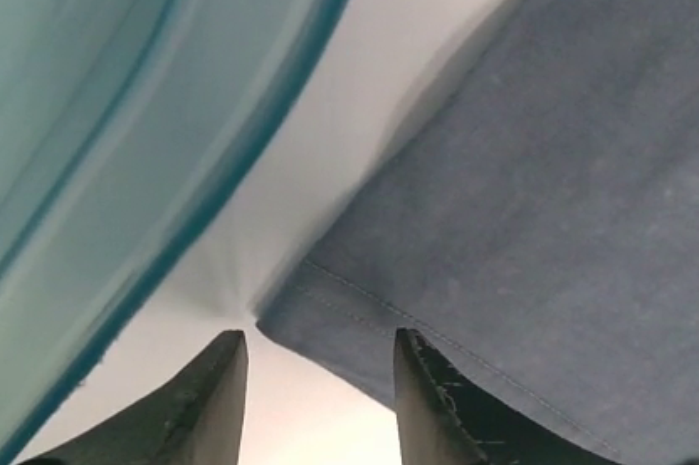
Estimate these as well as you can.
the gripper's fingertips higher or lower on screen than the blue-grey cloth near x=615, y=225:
lower
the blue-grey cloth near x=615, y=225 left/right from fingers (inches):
right: 2.5
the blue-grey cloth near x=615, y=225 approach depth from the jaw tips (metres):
0.013
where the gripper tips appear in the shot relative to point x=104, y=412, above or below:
above
